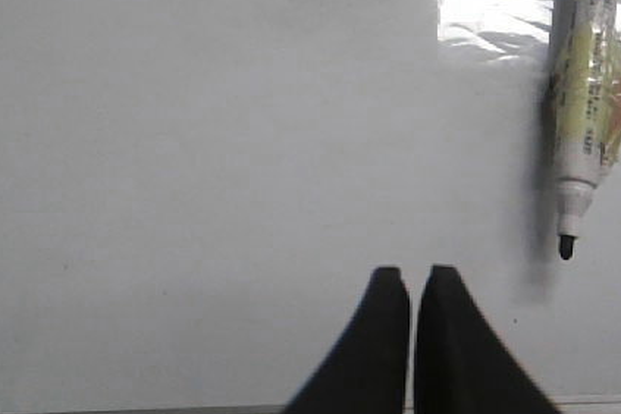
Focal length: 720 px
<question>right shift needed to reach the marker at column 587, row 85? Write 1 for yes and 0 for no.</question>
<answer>1</answer>
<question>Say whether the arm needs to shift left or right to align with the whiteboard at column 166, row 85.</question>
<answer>left</answer>
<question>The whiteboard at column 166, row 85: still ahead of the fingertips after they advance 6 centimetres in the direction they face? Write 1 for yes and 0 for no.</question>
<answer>1</answer>
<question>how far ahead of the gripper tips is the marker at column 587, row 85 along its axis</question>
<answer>13.6 centimetres</answer>
